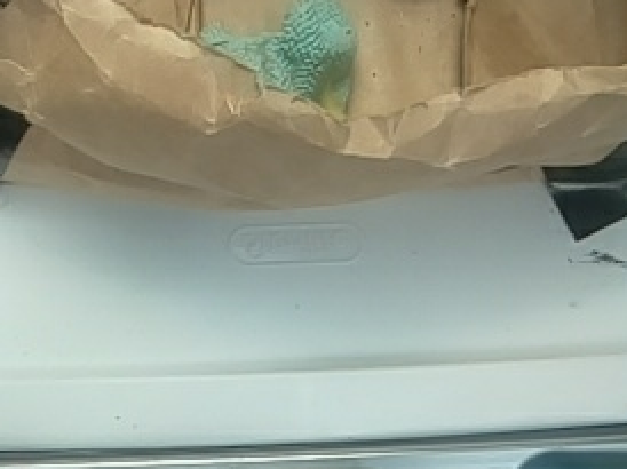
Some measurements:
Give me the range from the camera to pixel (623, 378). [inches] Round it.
12 in

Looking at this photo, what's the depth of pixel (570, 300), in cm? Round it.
30 cm

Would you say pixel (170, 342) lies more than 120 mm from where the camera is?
yep

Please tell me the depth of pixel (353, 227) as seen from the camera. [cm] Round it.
29 cm

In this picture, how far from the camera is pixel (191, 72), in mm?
166 mm

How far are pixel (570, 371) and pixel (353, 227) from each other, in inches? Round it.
4 in

